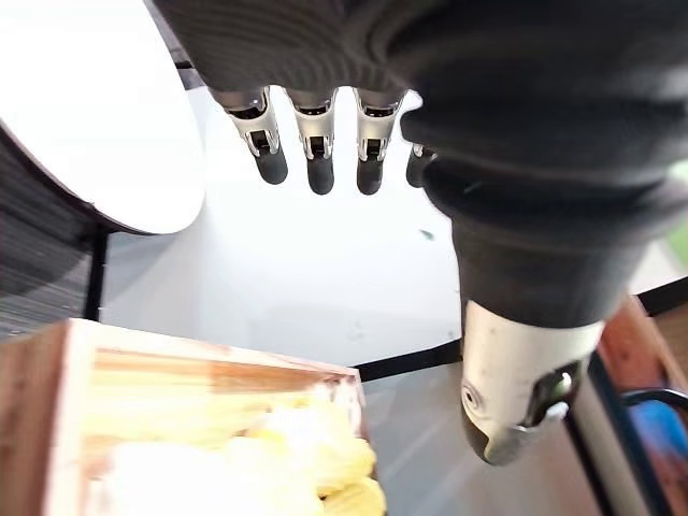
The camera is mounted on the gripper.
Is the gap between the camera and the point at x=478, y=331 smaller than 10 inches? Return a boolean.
true
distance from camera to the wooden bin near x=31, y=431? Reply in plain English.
Its depth is about 5.0 inches.
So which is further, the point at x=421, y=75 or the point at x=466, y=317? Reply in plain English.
The point at x=466, y=317 is farther.
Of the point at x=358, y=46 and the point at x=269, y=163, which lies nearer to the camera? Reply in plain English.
The point at x=358, y=46 is nearer the lens.
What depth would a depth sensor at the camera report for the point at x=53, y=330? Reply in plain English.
It's roughly 5.6 inches from the lens.
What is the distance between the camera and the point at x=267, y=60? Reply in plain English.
I'd say 3.3 inches.
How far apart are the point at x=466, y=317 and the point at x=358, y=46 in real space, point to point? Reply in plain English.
3.6 inches
